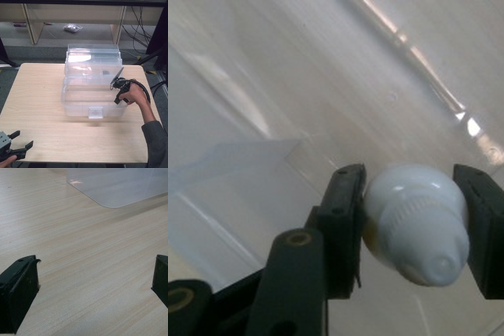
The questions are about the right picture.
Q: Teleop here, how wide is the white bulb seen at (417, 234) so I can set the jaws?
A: 2.8 cm.
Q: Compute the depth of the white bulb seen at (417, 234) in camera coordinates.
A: 7.0 cm.
